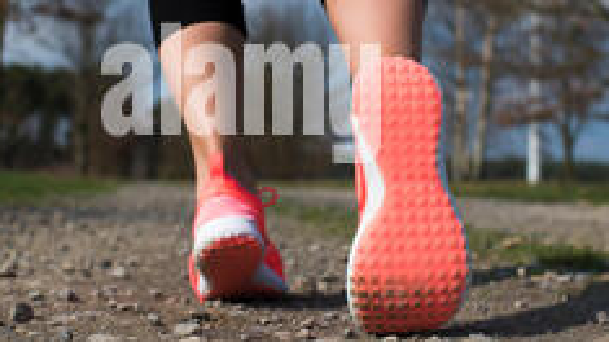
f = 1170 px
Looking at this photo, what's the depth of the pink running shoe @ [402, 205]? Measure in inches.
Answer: about 42.1 in
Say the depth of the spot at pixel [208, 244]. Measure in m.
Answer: about 1.106 m
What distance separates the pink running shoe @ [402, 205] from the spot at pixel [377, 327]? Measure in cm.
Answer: about 11.6 cm
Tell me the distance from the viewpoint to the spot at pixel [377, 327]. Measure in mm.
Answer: about 1080 mm
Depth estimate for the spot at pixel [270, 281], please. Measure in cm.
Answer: about 113.9 cm
